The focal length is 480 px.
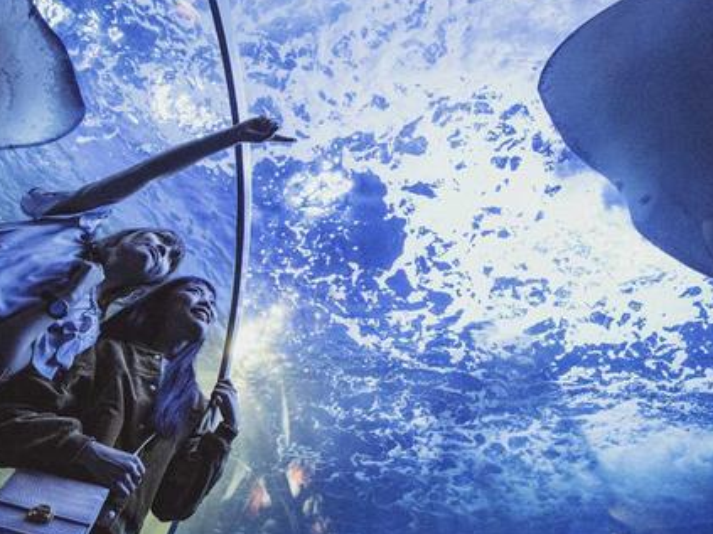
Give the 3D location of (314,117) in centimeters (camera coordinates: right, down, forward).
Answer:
(-49, -173, 562)

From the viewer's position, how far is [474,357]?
9497 mm

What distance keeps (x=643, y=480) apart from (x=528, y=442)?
520 centimetres

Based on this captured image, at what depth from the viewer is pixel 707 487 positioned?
15459mm

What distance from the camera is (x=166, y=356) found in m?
2.01

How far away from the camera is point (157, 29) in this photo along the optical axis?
546cm

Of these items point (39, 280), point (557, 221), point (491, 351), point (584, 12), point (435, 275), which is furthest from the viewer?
point (491, 351)

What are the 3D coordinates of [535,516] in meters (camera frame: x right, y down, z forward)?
(7.07, 9.89, 18.49)

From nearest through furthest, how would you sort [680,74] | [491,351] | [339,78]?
[680,74]
[339,78]
[491,351]

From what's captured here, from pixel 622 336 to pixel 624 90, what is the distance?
6.66m

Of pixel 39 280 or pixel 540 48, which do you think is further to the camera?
pixel 540 48

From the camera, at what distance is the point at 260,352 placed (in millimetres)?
9827

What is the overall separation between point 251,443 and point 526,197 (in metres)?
11.0

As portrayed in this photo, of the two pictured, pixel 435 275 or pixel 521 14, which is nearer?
pixel 521 14

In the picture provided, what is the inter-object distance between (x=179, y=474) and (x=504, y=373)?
894cm

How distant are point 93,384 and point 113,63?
5.61 metres

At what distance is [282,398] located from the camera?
465 inches

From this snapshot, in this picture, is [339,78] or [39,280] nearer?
[39,280]

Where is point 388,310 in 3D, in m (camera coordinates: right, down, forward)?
(0.57, 0.79, 8.42)

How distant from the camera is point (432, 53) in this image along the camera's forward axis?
15.9ft

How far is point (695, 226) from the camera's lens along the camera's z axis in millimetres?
2998

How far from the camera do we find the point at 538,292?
752 cm

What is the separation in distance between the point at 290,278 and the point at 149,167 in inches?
239
